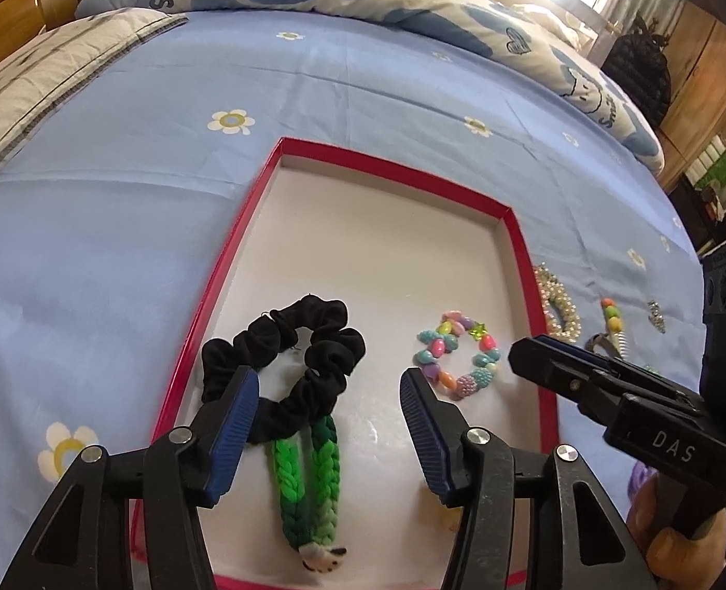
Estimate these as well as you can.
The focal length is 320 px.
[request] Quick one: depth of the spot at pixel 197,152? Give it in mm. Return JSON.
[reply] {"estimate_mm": 228}
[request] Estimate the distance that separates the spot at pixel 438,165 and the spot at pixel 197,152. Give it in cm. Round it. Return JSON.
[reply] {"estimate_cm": 23}
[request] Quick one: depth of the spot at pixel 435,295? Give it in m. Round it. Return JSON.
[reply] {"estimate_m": 0.22}
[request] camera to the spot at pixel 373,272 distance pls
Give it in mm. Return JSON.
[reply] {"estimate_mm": 215}
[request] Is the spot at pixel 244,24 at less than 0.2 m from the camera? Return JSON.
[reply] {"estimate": false}
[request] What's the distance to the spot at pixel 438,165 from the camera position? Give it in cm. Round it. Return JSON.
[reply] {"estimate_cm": 31}
